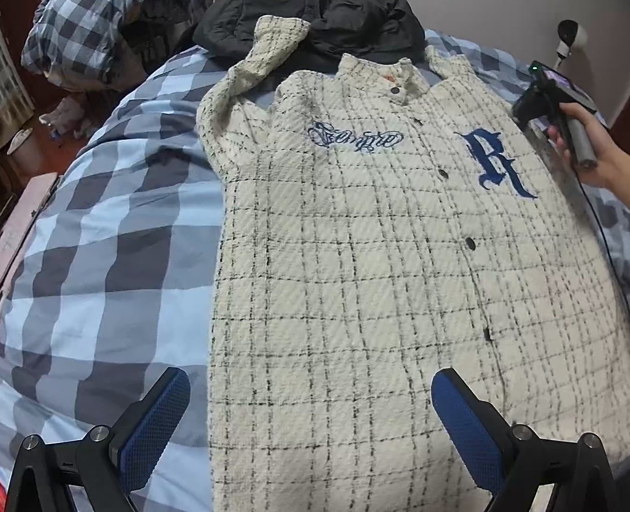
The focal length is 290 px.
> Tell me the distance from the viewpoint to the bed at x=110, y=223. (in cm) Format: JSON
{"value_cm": 29.9}
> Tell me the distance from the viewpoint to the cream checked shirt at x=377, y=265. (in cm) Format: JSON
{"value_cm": 25.9}
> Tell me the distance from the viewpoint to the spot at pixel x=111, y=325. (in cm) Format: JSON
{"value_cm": 23.6}
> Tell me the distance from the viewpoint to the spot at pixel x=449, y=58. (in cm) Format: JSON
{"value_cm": 52.9}
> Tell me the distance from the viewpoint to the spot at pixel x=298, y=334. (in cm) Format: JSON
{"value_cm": 22.4}
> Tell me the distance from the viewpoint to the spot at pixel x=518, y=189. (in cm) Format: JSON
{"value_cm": 31.7}
